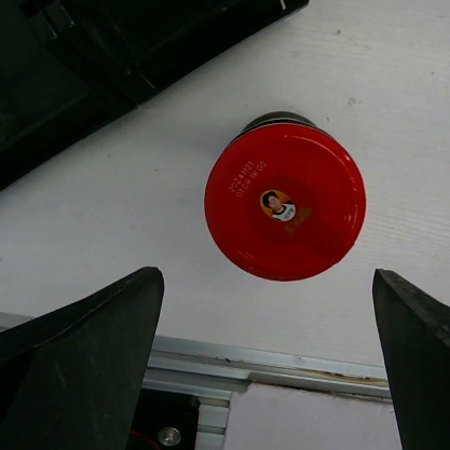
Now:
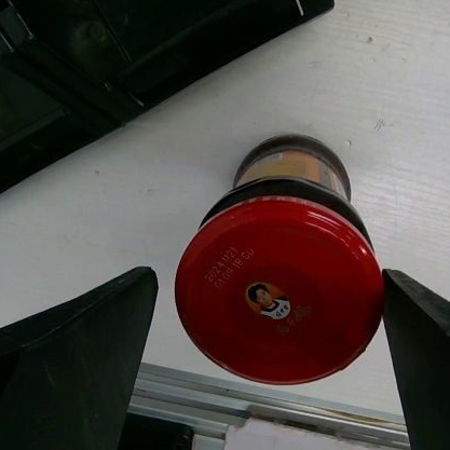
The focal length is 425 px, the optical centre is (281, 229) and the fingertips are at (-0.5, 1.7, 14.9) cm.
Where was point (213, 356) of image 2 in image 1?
[234, 257]
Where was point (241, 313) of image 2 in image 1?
[256, 218]
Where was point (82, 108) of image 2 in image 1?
[105, 90]
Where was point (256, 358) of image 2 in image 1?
[269, 258]
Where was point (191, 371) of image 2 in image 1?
[196, 340]
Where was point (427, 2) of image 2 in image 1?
[383, 0]
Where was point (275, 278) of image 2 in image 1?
[283, 186]
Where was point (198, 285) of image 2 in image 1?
[222, 198]
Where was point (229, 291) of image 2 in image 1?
[247, 199]
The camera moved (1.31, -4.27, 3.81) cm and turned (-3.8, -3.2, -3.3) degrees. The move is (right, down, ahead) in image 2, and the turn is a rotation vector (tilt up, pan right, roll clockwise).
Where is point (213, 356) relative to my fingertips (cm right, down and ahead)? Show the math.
Same point in image 1: (234, 257)
Lens distortion: small
With the camera's turn undone = (234, 257) rotated by (3.8, 3.2, 3.3) degrees = (257, 227)
Shift in y = 227 - 356 = -129 px
Pixels from centre = 227 - 229 = -2 px
Depth = (focal length × move down - pixels from centre × move ahead) / shift = (425 × (-4.27) - (-2) × 3.81) / (-129) = (-1814.75 - (-7.62)) / (-129) = -1807.13 / (-129) = 14.0 cm
Right of the camera = (x - centre x) × depth / focal length = (213 - 281) × 14.0 / 425 = -2.2 cm
Down from the camera = (y - centre y) × depth / focal length = (356 - 229) × 14.0 / 425 = 4.2 cm
Offset = (right, down, depth) - fingertips = (-2.2, 4.2, 14.0) - (-0.5, 1.7, 14.9) = (-1.7, 2.5, -0.9) cm
Between the fingers? maybe
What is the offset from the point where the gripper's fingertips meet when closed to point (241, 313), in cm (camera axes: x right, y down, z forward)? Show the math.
Same point in image 1: (256, 218)
Lens distortion: small
With the camera's turn undone = (256, 218) rotated by (3.8, 3.2, 3.3) degrees = (281, 189)
Shift in y = 189 - 313 = -124 px
Pixels from centre = 189 - 229 = -40 px
Depth = (focal length × move down - pixels from centre × move ahead) / shift = (425 × (-4.27) - (-40) × 3.81) / (-124) = (-1814.75 - (-152.4)) / (-124) = -1662.35 / (-124) = 13.4 cm
Right of the camera = (x - centre x) × depth / focal length = (241 - 281) × 13.4 / 425 = -1.3 cm
Down from the camera = (y - centre y) × depth / focal length = (313 - 229) × 13.4 / 425 = 2.6 cm
Offset = (right, down, depth) - fingertips = (-1.3, 2.6, 13.4) - (-0.5, 1.7, 14.9) = (-0.8, 0.9, -1.5) cm
Between the fingers? yes
